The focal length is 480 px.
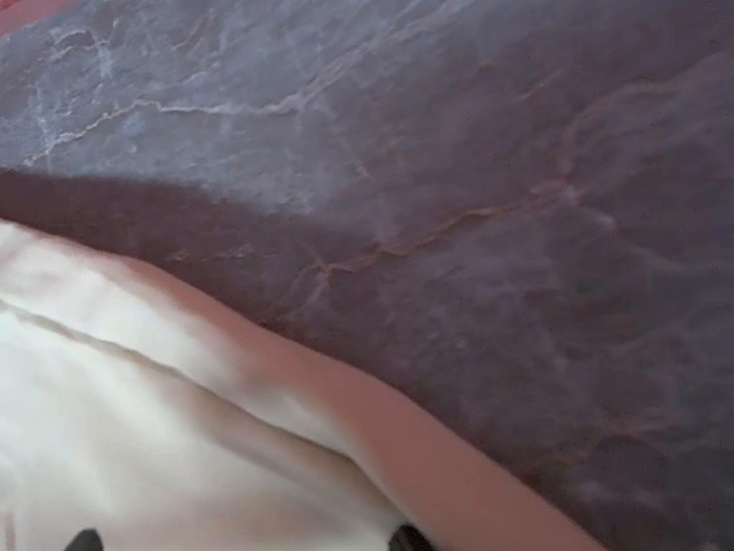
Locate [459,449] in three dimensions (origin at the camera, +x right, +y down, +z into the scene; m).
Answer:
(0.017, 0.033, 0.105)

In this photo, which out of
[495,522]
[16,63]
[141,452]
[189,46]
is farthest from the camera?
[16,63]

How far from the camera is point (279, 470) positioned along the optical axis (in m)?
0.111

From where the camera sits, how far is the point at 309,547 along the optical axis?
0.107m

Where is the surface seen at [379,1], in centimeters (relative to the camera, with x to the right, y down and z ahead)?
(0.2, -6.5, 12.9)

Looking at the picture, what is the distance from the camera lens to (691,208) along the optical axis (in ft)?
0.345

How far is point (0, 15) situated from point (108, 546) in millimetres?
213

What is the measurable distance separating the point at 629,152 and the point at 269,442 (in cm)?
9.3

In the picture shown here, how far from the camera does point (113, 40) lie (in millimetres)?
159

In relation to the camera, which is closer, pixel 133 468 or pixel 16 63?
pixel 133 468

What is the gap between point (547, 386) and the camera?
0.349ft

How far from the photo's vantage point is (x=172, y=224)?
0.139 meters

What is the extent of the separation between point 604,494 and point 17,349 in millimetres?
163

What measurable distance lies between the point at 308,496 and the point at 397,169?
0.074 m

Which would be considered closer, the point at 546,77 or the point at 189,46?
the point at 546,77

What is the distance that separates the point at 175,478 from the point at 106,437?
2.7 cm

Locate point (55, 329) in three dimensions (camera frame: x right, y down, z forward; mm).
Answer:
(-98, 16, 134)

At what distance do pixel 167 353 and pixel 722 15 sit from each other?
5.11 inches

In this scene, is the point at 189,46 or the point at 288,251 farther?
the point at 189,46

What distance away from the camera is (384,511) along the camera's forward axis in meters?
0.105

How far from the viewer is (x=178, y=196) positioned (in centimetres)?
14.0

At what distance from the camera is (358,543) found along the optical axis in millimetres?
106

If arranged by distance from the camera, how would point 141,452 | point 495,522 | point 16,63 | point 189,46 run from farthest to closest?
point 16,63 → point 189,46 → point 141,452 → point 495,522
